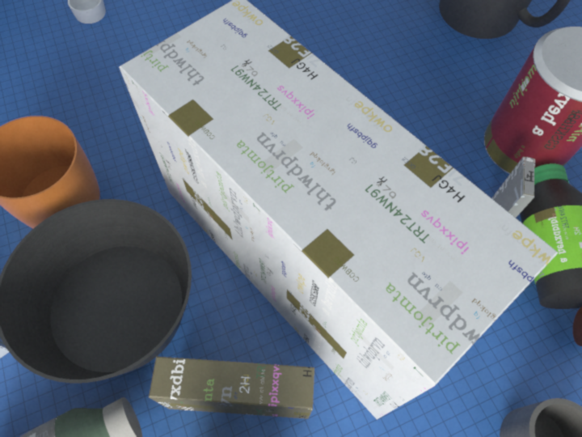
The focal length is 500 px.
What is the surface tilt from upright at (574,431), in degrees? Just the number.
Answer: 0
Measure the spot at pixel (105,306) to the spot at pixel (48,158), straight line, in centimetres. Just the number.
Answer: 14.3
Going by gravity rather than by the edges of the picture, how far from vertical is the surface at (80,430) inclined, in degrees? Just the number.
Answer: 59
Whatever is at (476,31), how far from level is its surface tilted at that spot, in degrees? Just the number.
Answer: 85
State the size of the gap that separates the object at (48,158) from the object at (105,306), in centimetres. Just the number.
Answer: 1.3
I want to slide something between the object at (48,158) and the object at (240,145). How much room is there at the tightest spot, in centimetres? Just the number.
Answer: 5.5
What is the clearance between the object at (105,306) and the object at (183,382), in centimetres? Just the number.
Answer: 0.4
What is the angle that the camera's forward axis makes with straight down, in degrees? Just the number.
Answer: 27
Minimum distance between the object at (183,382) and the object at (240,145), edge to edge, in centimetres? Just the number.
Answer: 1.8
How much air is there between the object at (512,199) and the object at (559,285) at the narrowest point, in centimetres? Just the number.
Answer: 0.9
